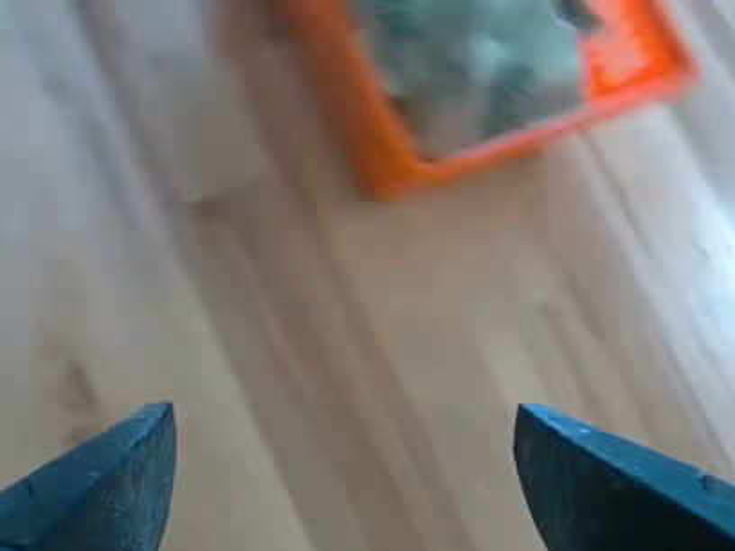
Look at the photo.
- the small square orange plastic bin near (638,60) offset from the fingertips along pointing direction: 12 centimetres
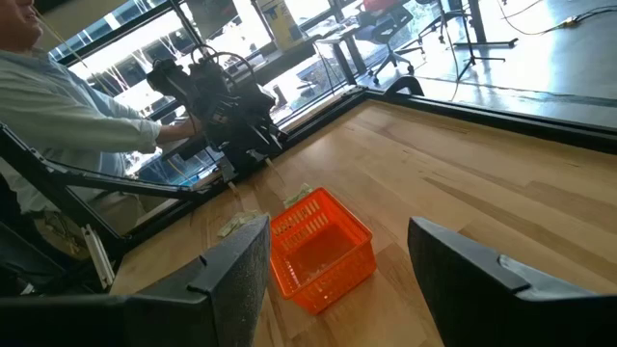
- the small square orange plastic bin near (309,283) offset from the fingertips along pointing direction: 16 centimetres
